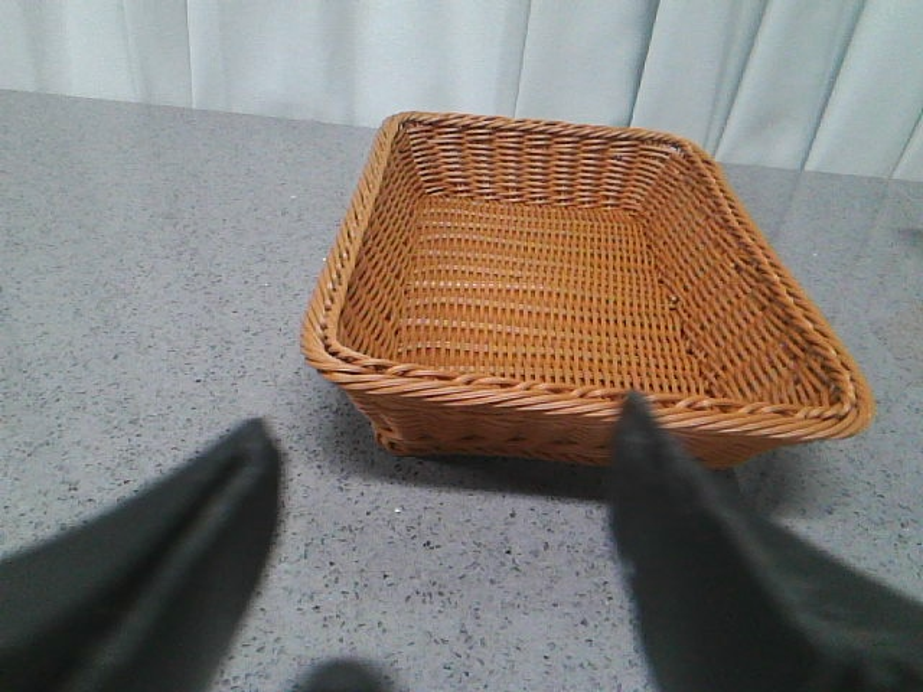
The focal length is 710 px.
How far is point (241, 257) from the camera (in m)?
0.468
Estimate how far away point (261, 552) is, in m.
0.103
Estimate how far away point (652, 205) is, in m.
0.539
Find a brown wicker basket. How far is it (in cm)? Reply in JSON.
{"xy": [577, 276], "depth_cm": 46.8}
